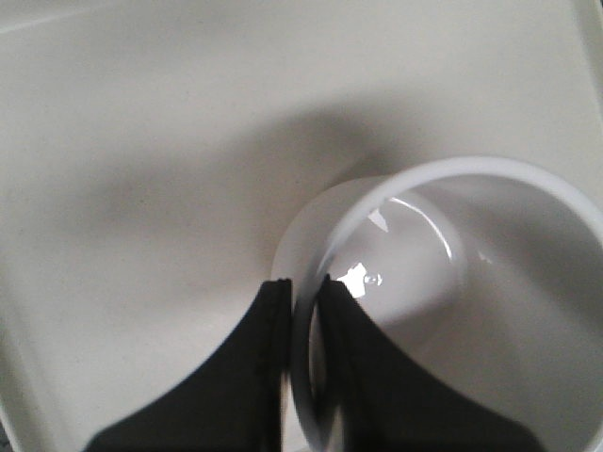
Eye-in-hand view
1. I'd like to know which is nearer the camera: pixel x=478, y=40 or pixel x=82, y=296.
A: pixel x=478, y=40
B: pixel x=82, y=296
B
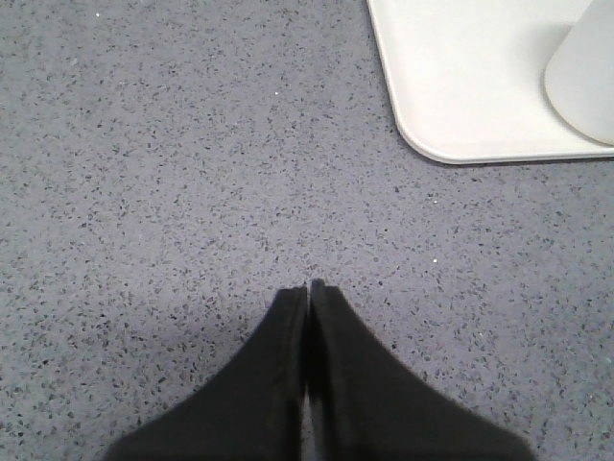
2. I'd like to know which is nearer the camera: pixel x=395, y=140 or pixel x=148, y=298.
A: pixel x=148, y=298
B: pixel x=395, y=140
A
